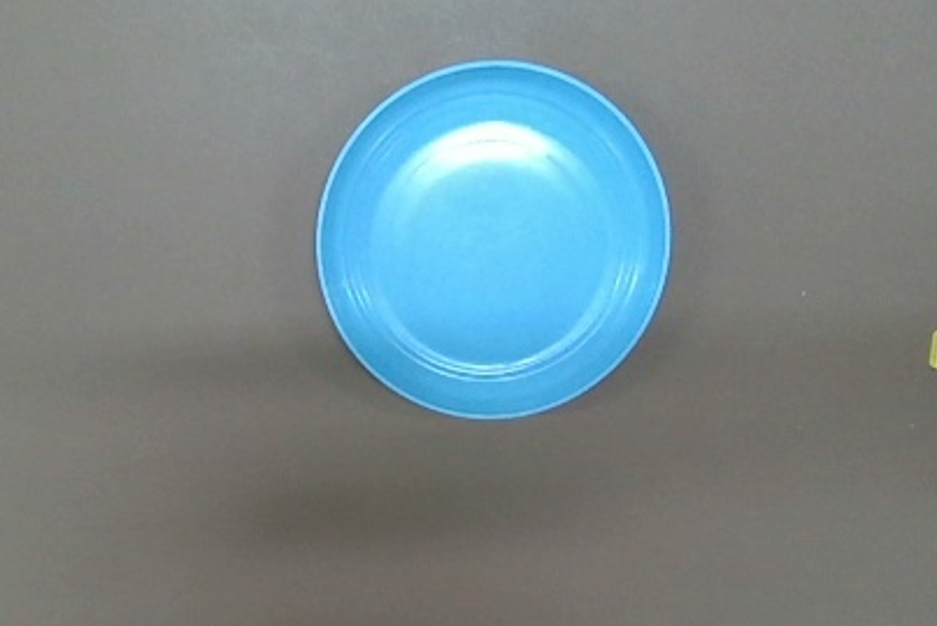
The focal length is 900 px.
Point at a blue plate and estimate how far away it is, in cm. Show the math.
Position in the image: (496, 236)
Edges: (492, 61), (492, 420)
Span in pixels = 420 - 61 = 359 px
Real span ≈ 19.8 cm
Depth = focal length * real span / span in pixels = 900 * 19.8 / 359 = 49.6 cm
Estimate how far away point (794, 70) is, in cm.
49.9
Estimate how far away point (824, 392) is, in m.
0.552
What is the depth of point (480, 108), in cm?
49.5
